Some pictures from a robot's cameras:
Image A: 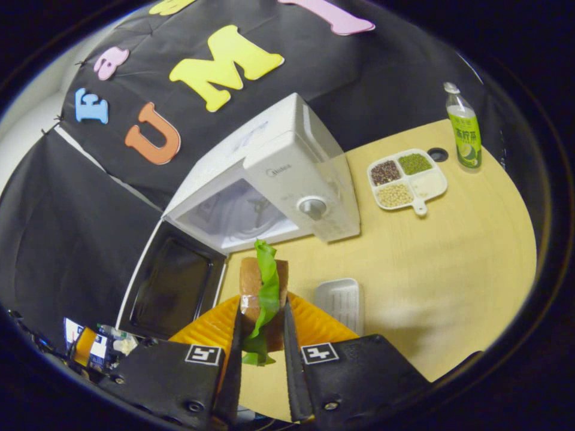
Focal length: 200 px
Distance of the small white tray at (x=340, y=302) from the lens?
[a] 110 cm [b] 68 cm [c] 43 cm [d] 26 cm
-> [d]
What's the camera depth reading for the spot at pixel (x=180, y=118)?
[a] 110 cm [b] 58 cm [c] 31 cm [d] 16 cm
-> [b]
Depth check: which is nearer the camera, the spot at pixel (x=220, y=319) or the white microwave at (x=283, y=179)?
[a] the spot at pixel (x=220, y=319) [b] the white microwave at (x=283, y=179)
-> [a]
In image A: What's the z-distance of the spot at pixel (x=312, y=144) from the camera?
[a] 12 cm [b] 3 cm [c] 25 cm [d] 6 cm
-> [c]
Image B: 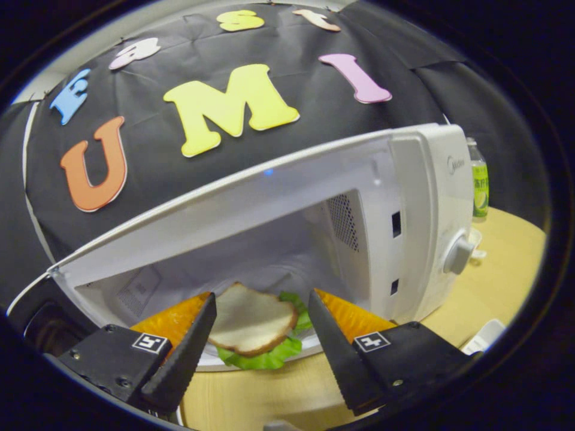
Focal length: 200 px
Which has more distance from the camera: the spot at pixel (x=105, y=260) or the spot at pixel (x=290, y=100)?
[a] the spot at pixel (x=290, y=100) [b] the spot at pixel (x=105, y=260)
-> [a]
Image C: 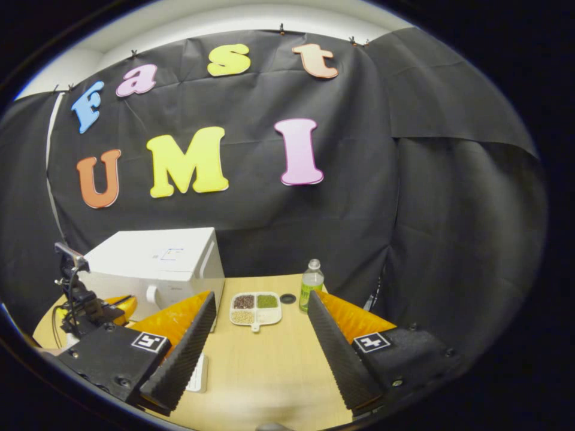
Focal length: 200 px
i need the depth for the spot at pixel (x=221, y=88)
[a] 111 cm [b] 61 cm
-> [b]
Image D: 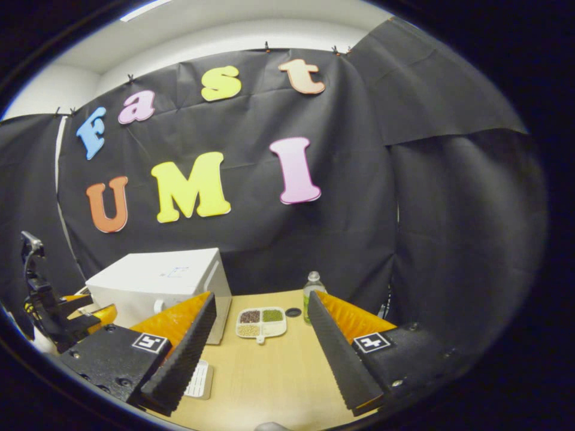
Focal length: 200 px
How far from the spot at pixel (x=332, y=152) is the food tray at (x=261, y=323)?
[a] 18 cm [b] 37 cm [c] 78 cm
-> [c]
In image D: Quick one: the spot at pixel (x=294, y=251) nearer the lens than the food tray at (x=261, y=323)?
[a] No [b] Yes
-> [a]
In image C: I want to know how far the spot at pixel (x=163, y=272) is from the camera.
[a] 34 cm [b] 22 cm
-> [a]
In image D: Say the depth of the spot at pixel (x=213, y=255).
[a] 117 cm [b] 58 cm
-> [b]
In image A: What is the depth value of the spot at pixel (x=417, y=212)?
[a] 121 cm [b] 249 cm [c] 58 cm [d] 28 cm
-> [d]
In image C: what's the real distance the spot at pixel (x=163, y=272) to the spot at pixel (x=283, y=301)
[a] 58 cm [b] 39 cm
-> [b]
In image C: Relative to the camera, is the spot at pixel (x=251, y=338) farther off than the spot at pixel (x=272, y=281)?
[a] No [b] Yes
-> [a]
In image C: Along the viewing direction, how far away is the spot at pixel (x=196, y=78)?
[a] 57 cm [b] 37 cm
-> [a]
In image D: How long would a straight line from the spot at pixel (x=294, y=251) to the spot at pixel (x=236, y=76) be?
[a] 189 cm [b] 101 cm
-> [b]
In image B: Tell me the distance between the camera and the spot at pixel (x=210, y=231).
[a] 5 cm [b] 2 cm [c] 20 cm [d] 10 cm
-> [d]
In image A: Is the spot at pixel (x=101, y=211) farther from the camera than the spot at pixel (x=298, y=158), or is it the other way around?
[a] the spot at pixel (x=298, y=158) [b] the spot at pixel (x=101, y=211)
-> [b]
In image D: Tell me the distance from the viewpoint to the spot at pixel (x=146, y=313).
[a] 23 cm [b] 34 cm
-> [b]
